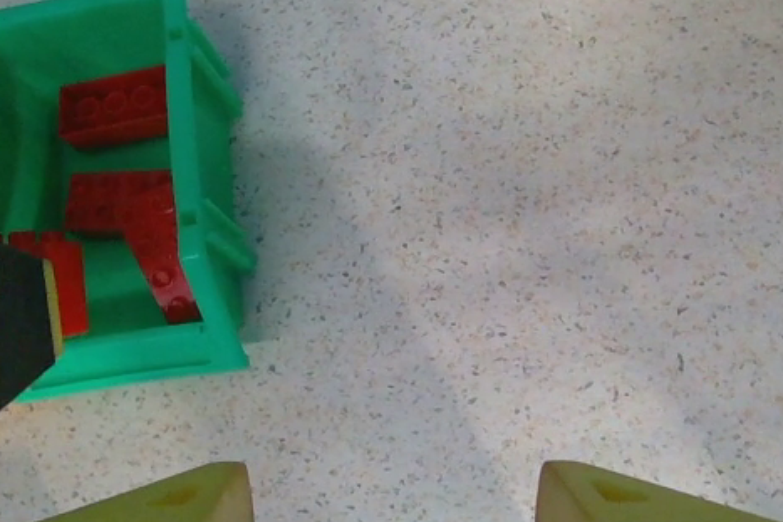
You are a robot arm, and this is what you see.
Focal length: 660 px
Operator: Which way should the camera pan to bring the green container at pixel (9,59) to the middle of the frame: right or left?
Robot: left
Operator: To hold on to the green container at pixel (9,59) with a single half-width crop, which side should I cut away, left or right?
Robot: right
